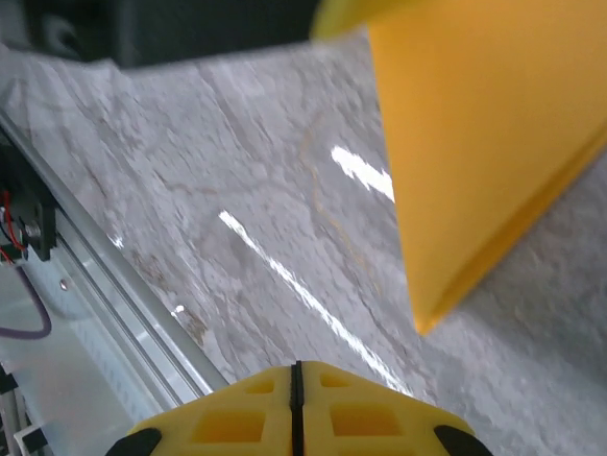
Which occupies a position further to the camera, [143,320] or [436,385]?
[143,320]

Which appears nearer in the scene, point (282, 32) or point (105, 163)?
point (282, 32)

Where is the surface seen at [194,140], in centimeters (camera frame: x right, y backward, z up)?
(-4.5, -16.6, 3.6)

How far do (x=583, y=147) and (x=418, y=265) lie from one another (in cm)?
4.6

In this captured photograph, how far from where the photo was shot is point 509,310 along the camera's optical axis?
100 mm

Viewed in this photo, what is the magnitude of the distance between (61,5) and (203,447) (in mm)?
77

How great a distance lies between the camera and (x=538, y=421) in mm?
103

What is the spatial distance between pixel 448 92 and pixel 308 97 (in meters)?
0.043

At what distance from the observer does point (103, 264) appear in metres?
0.270

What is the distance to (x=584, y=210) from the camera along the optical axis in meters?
0.085

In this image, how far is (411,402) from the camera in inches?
2.79

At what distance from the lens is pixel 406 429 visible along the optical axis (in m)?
0.063

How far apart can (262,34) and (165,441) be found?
0.067 metres

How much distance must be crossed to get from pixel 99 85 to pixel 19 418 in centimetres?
77.2

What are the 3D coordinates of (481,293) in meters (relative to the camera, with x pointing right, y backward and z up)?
(0.045, -0.104, -0.017)

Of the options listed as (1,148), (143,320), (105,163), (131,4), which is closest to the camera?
(131,4)

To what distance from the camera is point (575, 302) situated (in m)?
0.091

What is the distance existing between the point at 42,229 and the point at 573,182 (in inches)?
13.63

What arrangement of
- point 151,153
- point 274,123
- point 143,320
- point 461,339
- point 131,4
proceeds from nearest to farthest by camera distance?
point 131,4 → point 461,339 → point 274,123 → point 151,153 → point 143,320

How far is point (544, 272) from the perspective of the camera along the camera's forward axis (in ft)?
0.305

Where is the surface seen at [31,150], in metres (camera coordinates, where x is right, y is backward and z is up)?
(-0.210, -0.306, 0.060)

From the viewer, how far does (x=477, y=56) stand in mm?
89

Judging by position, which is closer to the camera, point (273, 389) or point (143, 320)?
point (273, 389)
